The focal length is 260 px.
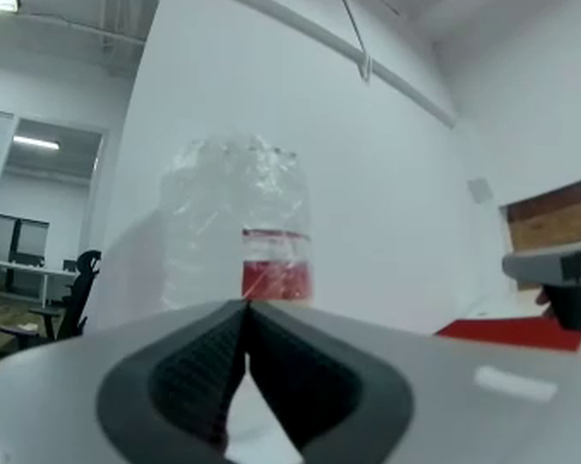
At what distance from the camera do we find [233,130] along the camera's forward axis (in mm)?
655

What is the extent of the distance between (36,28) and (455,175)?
3800 mm

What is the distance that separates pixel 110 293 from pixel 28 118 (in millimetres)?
2447

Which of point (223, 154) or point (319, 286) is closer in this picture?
point (223, 154)

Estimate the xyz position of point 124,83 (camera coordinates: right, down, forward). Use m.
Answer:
(-1.687, -1.494, 1.985)

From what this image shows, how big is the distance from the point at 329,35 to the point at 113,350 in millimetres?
1329

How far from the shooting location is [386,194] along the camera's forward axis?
3.471 feet

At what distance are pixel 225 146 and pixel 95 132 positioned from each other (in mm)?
2378

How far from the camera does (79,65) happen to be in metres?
1.672

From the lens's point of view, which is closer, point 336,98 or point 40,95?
point 336,98

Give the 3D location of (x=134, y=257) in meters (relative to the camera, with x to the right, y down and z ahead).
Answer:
(-0.310, 0.064, 0.468)

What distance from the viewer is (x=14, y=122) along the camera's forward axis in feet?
4.434

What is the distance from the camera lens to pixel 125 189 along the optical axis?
0.471 meters

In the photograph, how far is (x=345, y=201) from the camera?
35.07 inches

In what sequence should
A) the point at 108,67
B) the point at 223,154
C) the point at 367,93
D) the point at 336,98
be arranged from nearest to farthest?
the point at 223,154, the point at 336,98, the point at 367,93, the point at 108,67

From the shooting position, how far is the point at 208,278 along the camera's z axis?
13.70 inches

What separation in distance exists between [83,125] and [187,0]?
1.960 meters

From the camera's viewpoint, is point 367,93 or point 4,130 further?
point 4,130

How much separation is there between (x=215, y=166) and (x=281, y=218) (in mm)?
127

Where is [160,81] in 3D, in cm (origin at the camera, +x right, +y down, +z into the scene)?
(-33.2, -38.6, 53.3)

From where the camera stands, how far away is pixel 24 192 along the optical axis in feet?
9.569

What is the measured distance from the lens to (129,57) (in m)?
1.817

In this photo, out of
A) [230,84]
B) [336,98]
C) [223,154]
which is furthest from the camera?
[336,98]
